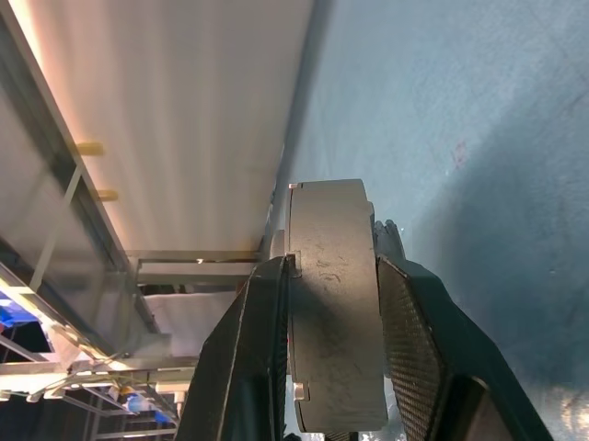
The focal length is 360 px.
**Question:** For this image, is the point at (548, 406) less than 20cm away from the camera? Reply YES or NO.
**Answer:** YES

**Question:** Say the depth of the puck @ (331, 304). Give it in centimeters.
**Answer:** Approximately 9.4cm.

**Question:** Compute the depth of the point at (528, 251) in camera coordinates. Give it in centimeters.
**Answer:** Its depth is about 13.8cm.

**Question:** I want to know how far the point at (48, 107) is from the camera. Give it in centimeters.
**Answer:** 61.4cm or so.

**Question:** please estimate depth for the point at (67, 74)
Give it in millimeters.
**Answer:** About 598mm.

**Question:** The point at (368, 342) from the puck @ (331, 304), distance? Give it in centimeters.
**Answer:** Close to 1.3cm.

